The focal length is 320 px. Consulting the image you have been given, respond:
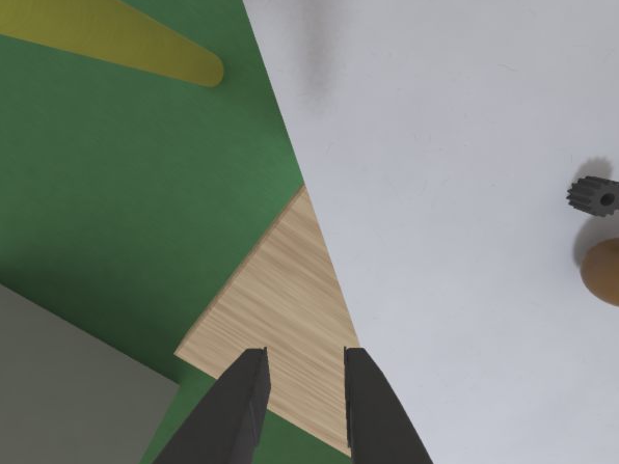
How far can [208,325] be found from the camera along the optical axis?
24.2 centimetres

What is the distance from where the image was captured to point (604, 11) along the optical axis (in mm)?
163

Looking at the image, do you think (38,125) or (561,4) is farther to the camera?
(38,125)

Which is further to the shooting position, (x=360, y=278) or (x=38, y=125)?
(x=38, y=125)

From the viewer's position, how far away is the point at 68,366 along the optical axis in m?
1.10

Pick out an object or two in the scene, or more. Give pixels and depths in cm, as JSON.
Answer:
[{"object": "gear", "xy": [592, 193], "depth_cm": 17.9}, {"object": "ball", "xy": [617, 272], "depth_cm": 17.7}]

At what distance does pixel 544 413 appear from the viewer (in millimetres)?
257

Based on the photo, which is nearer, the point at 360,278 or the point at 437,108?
the point at 437,108

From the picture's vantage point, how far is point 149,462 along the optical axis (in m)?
1.48

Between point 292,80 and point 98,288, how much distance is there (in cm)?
127.3

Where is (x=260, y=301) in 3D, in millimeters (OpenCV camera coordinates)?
(-35, 51, 233)

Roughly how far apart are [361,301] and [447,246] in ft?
0.23

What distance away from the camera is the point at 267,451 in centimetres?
142.1

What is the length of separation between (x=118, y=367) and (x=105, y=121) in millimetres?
878

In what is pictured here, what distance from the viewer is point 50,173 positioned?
1027mm

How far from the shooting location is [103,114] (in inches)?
37.69

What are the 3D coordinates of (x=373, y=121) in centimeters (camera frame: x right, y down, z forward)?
(3.8, -6.5, 18.6)

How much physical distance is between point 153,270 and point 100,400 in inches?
18.01
